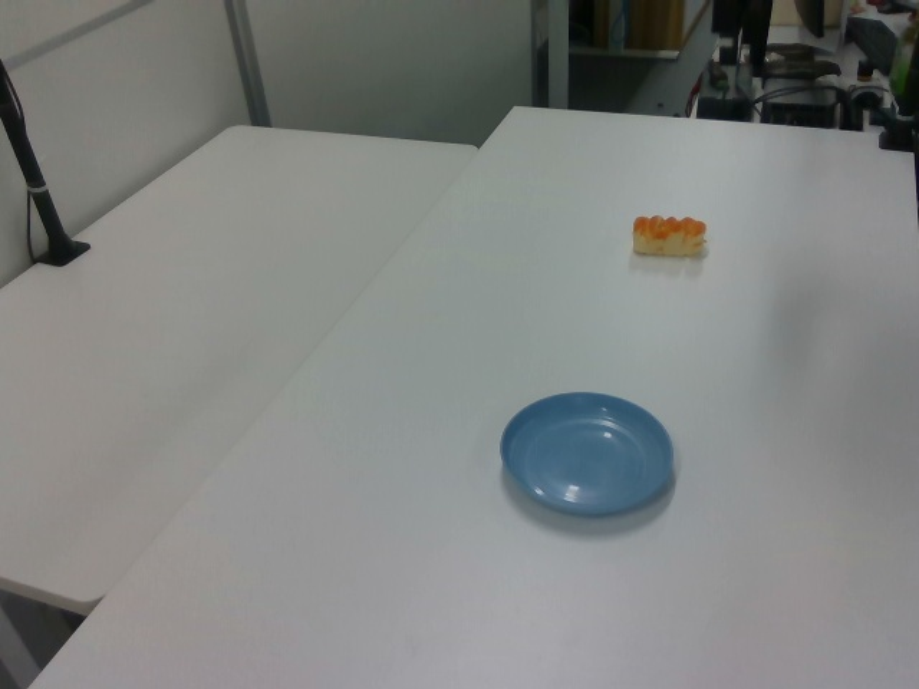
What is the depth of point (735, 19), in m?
1.059
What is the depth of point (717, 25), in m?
1.053
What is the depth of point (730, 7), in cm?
103.4
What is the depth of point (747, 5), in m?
1.059
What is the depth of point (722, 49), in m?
1.079
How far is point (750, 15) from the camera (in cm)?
113.7
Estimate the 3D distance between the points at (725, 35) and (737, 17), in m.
0.023
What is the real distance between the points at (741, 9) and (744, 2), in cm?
0.9
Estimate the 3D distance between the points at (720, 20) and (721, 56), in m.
0.042
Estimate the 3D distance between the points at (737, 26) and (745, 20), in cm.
9.9
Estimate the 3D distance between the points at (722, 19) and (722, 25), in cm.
2.6
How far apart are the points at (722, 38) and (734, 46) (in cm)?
1.9
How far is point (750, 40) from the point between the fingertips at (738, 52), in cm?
4.4
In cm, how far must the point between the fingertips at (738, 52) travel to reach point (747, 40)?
4.4
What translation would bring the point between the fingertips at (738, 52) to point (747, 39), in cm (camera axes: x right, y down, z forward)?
2.0, -2.7, 2.8
